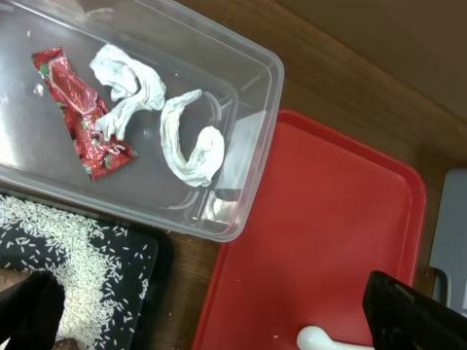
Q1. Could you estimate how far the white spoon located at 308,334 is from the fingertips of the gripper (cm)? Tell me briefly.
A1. The separation between the fingertips and the white spoon located at 308,334 measures 35.1 cm.

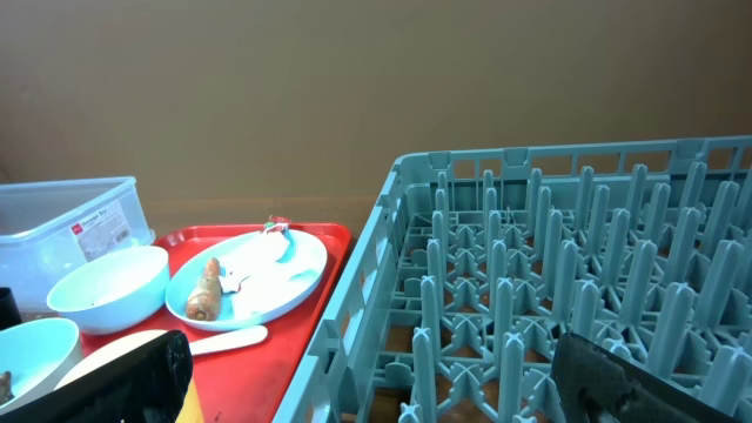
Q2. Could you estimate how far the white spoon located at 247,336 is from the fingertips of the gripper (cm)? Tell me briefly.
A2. The separation between the fingertips and the white spoon located at 247,336 measures 30.6 cm.

